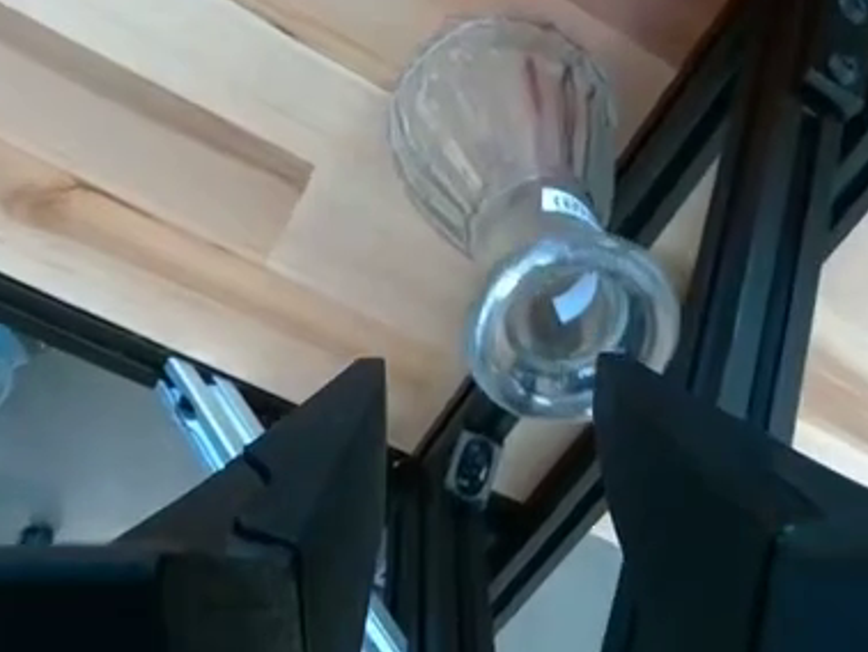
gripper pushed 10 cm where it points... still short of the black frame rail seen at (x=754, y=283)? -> No
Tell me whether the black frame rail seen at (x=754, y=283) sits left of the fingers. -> No
